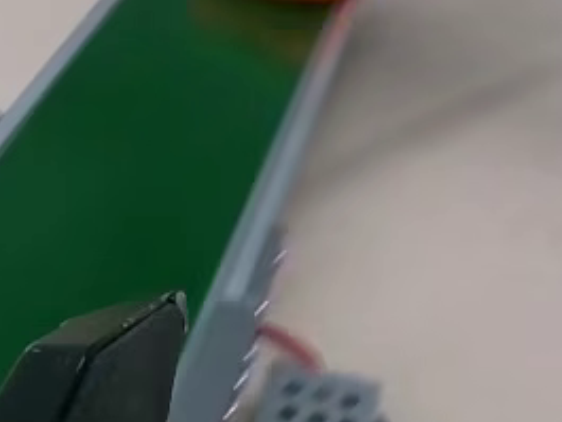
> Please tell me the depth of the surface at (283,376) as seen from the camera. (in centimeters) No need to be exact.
28
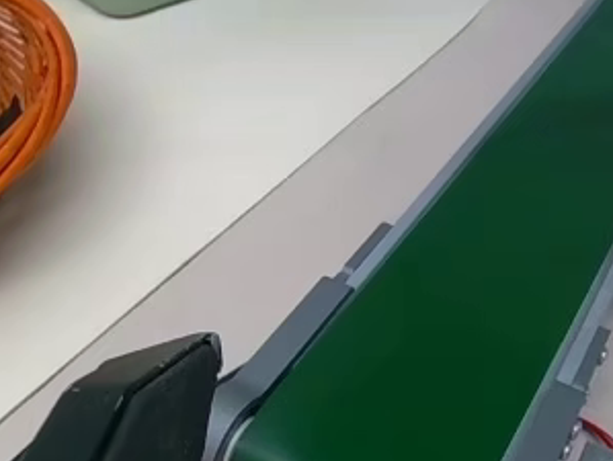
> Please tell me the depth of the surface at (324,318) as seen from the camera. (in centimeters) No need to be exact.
30
